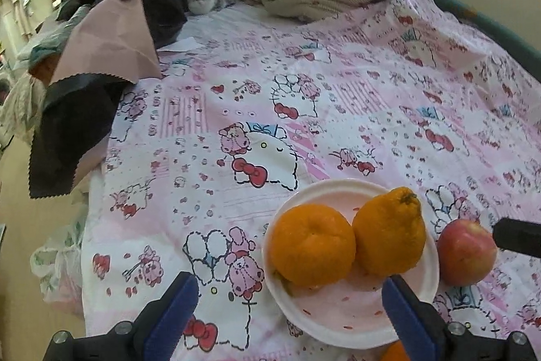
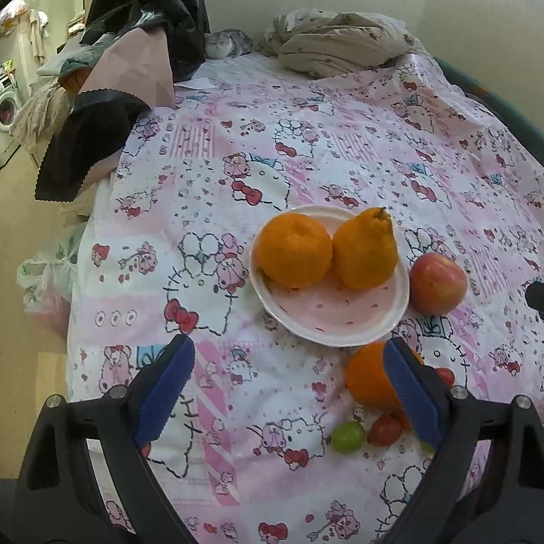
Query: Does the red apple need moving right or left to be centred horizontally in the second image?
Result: left
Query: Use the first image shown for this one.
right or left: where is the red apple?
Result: right
